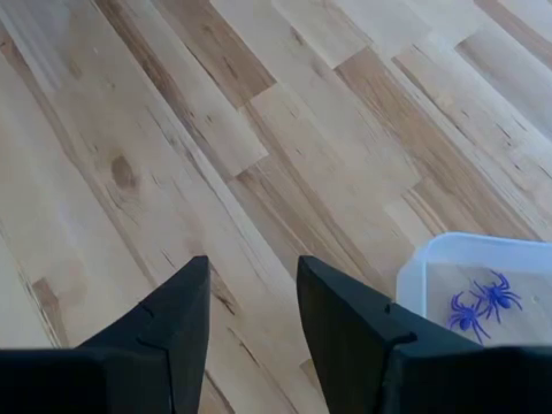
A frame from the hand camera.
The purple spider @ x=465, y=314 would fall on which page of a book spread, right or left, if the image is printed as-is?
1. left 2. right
2.
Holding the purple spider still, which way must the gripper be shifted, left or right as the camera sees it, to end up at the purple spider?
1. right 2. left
1.
